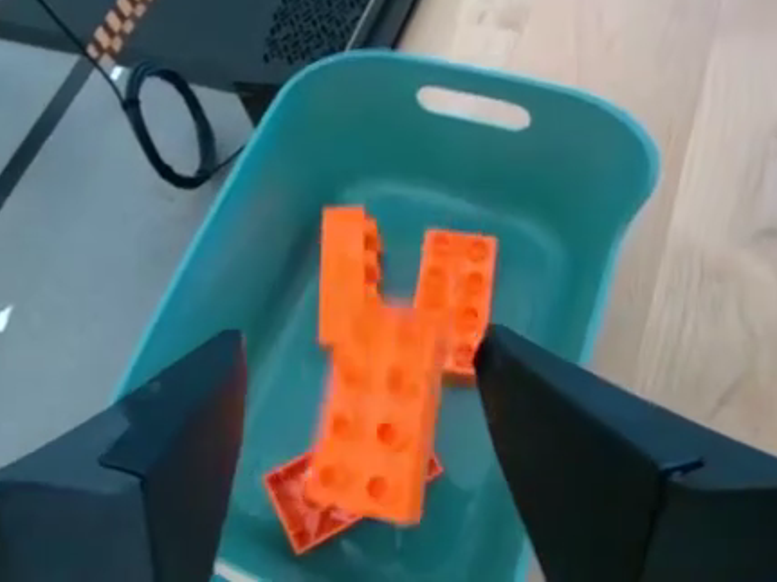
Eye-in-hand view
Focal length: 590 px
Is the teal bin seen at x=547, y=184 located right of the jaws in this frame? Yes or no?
Yes
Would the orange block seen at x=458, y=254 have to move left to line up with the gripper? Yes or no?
Yes
